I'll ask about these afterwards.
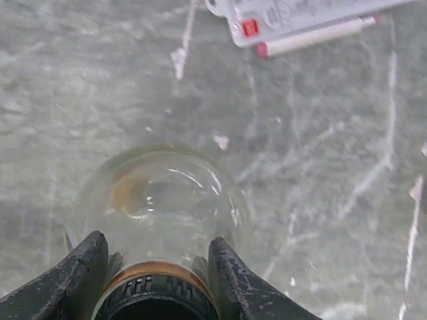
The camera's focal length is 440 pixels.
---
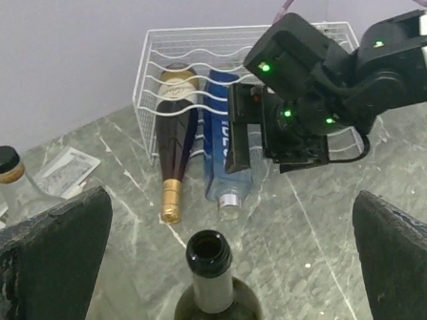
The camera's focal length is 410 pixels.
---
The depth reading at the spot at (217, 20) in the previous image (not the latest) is 38.5 cm.
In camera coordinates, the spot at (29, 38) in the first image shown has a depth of 36.6 cm.
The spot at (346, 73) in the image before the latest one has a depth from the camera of 39.5 cm.
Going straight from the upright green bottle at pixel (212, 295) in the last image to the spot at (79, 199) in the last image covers 18.2 cm.
